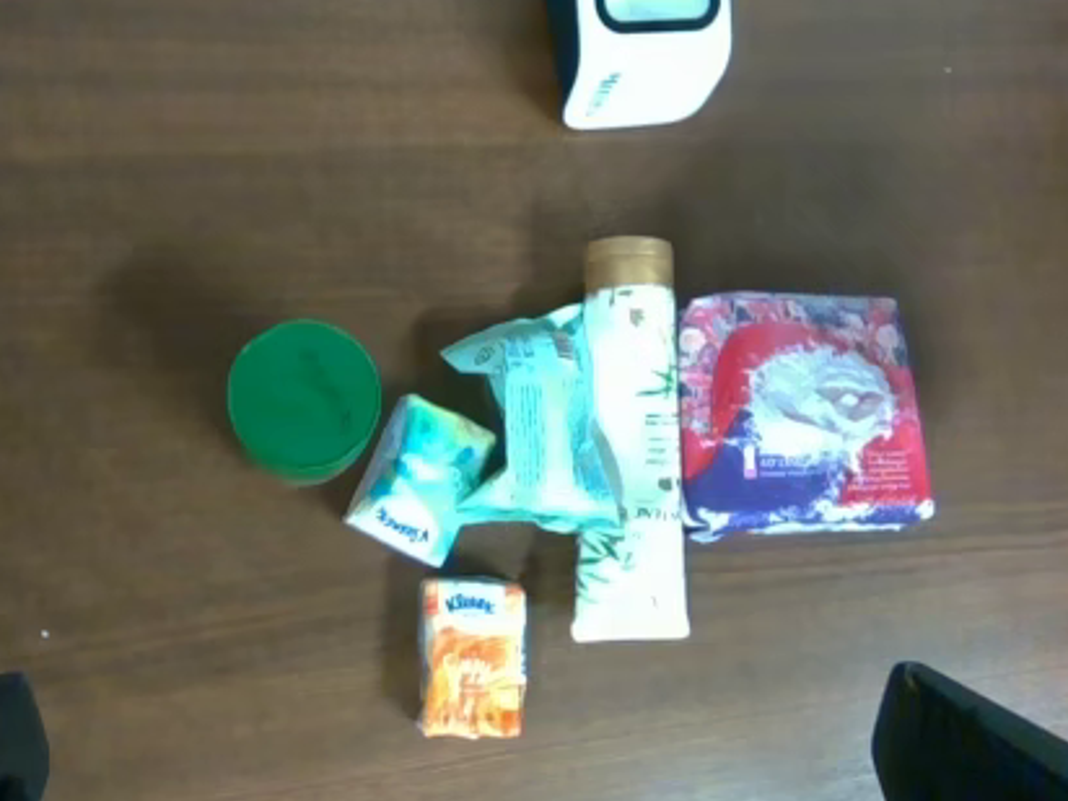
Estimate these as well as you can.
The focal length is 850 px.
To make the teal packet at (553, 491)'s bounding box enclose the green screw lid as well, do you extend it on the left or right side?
Left

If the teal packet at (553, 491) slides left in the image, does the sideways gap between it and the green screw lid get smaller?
Yes

